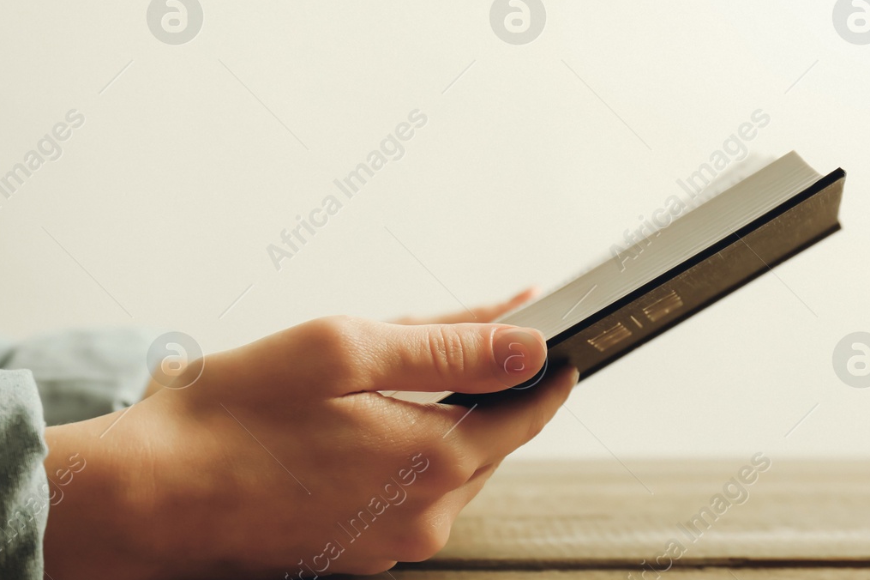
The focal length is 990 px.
Quick one: depth of the spot at 207,503? Somewhere near 30.0 cm.
I want to know how far the book is from the camera. About 28.5 cm.
I want to know how far the spot at 180,415 is from the camera. Looks like 31.6 cm.
How far from the camera would you say the spot at 150,513 is? Its depth is about 29.5 cm.
Could you tell me how far apart the spot at 180,415 and the book @ 675,271 really are? Best guess: 15.8 cm.
Range to the spot at 291,372? Around 30.6 cm.
